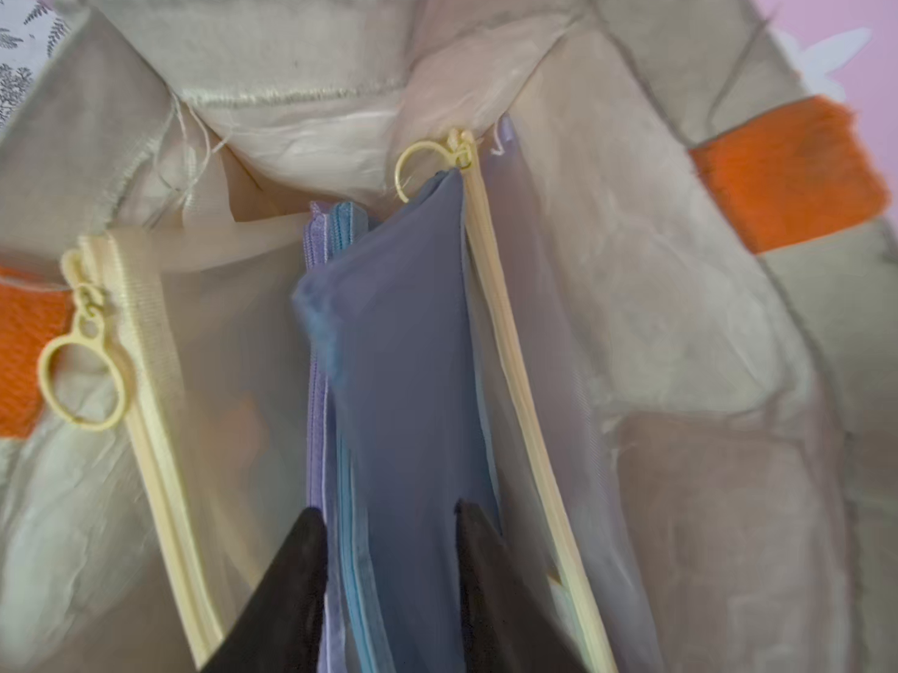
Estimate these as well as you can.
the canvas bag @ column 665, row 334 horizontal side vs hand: Right
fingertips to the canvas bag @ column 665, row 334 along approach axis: 8.7 centimeters
